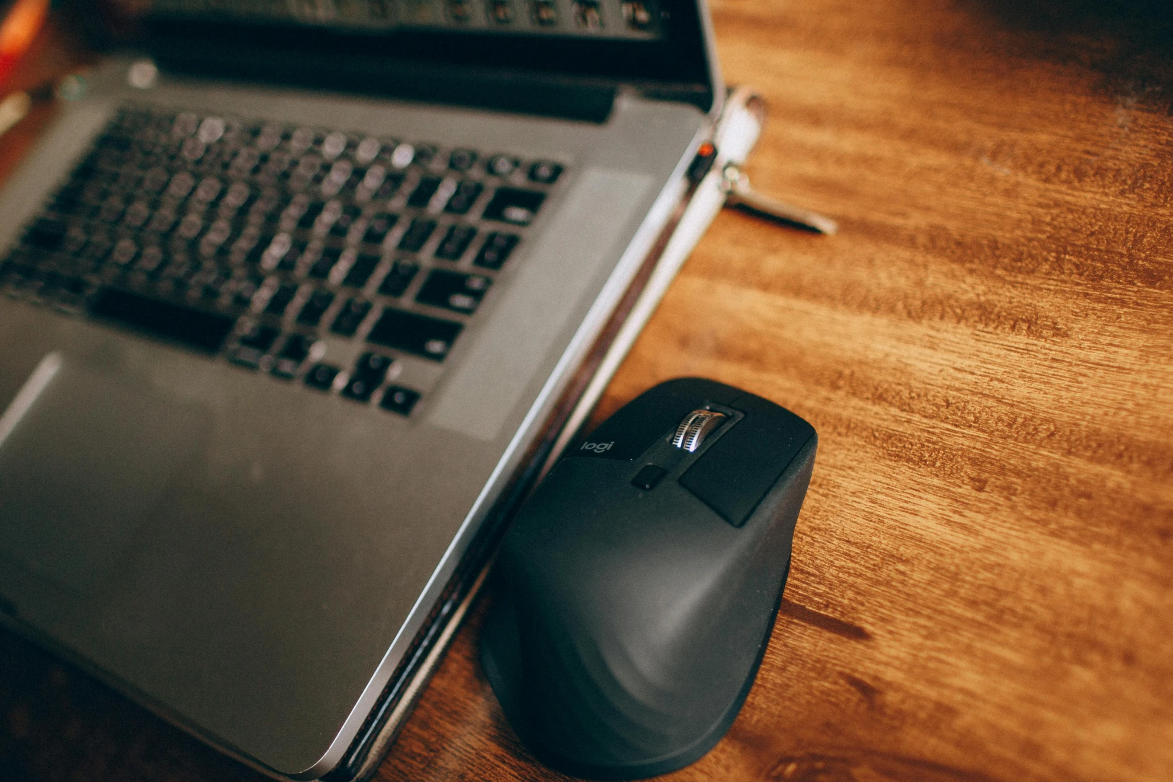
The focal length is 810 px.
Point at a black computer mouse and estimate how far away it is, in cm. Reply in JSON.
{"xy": [646, 579], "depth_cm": 24.8}
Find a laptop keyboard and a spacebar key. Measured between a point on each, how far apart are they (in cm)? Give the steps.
Laptop keyboard: pixel (280, 247), depth ≈ 40.3 cm
Spacebar key: pixel (164, 318), depth ≈ 41.6 cm
Gap across the image ≈ 7.2 cm
Depth gap = 41.6 - 40.3 = 1.3 cm
Distance = √(gap across the image² + depth gap²) = √(7.2² + 1.3²) = 7.3 cm
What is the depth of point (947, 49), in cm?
36.9
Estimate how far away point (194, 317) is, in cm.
40.8
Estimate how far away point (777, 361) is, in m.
0.33
